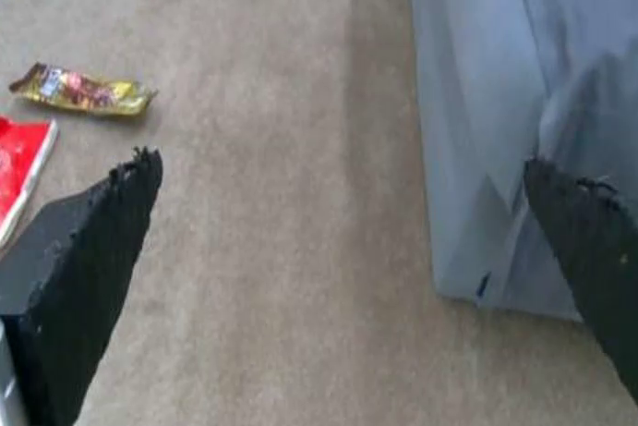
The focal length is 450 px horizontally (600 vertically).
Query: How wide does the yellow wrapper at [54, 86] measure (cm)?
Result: 4.9
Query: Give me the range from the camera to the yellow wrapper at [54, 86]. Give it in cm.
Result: 64.6
